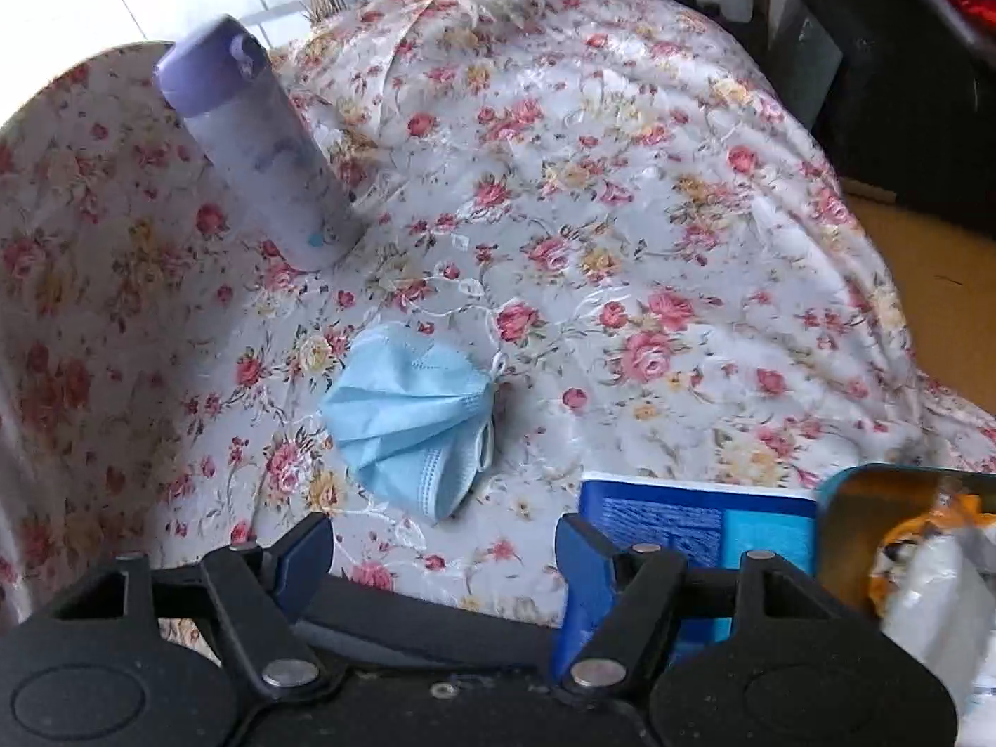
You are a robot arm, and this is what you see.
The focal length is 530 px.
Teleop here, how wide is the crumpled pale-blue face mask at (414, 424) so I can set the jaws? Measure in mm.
85 mm
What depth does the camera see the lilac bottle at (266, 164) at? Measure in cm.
27.3 cm
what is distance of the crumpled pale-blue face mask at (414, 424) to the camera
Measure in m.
0.242 m
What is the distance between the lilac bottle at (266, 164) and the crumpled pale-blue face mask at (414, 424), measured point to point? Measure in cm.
17.6 cm
